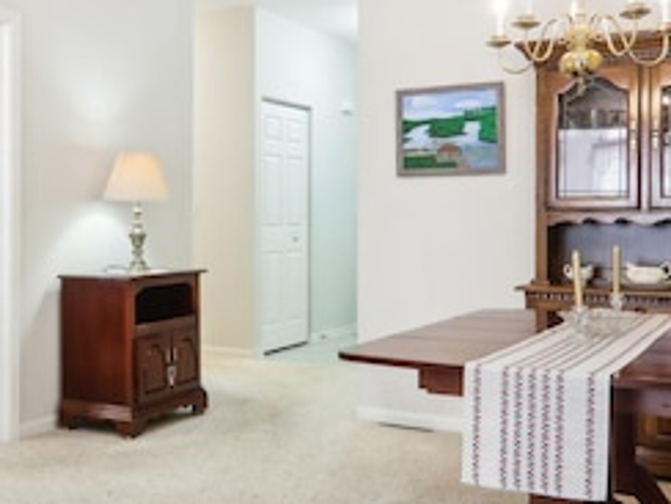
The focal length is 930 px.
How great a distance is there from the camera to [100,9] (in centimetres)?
477

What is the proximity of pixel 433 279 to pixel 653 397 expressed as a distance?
8.38ft

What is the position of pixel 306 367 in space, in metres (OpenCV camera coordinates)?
(-0.22, 0.80, 6.49)

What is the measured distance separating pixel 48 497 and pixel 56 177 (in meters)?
1.73

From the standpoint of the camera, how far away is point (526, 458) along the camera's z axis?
217 centimetres

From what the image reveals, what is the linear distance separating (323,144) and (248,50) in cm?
131

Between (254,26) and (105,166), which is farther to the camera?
(254,26)

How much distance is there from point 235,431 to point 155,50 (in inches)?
86.1

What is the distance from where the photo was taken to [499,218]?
4.51 metres

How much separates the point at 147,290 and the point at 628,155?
7.82 feet

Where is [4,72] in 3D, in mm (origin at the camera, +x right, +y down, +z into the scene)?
(-1546, -833, 4168)

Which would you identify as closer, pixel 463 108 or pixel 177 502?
pixel 177 502

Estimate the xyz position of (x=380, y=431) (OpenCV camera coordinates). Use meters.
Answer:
(0.20, 0.87, 4.61)

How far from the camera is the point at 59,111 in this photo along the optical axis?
451 centimetres

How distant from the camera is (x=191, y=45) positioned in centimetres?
550

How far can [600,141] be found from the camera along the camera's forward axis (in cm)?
407

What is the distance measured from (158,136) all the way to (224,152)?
5.39ft

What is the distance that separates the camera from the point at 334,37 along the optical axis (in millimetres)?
7907

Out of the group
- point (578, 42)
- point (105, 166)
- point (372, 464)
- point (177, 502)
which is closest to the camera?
point (578, 42)

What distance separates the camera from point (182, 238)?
5462 millimetres

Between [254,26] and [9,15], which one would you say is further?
[254,26]

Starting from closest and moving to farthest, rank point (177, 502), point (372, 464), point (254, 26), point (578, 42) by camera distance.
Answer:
point (578, 42), point (177, 502), point (372, 464), point (254, 26)

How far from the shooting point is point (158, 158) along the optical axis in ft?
17.1
